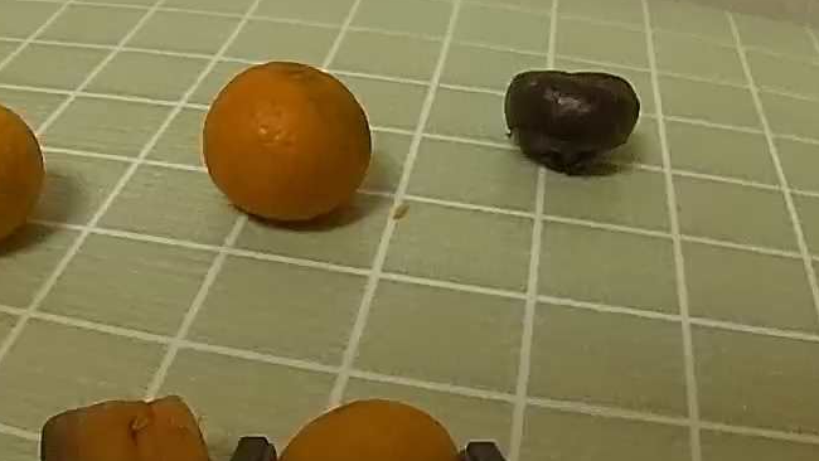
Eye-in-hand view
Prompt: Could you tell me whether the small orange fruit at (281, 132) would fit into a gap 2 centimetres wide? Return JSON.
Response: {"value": false}

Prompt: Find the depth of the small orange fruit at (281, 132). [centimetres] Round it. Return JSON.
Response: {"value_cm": 23}

